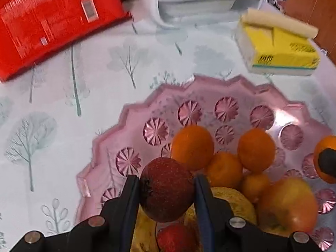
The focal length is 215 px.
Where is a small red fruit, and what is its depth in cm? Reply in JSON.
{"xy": [176, 241], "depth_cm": 15.5}
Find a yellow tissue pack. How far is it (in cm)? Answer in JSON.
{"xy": [278, 49], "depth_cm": 28.3}
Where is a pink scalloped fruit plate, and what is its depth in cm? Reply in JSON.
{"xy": [233, 90], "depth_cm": 23.0}
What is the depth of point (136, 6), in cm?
44.5
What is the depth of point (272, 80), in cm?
31.5
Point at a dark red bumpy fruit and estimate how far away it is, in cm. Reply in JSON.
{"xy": [166, 194], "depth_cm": 10.4}
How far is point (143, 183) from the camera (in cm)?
11.0
